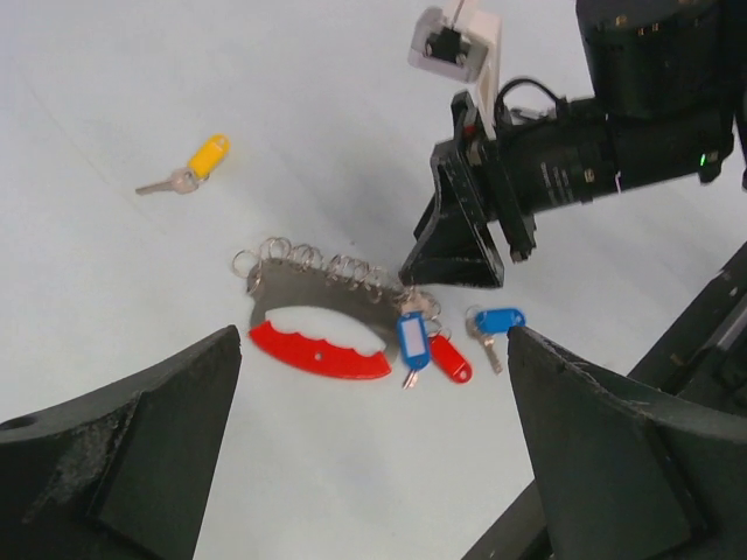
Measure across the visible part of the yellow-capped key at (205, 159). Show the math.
Real span ≈ 4.3 cm
Edges: (194, 171), (227, 138)
Span in pixels = sqrt((227 - 194)^2 + (171 - 138)^2) = 47 px
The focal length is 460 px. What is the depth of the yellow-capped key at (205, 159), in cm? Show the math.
Depth = focal length * real span / span in pixels = 460 * 4.3 / 47 = 42.1 cm
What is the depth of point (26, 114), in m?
0.411
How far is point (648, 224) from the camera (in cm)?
49.0
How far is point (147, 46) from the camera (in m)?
0.472
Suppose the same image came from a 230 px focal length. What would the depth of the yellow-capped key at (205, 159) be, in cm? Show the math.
Depth = focal length * real span / span in pixels = 230 * 4.3 / 47 = 21.0 cm
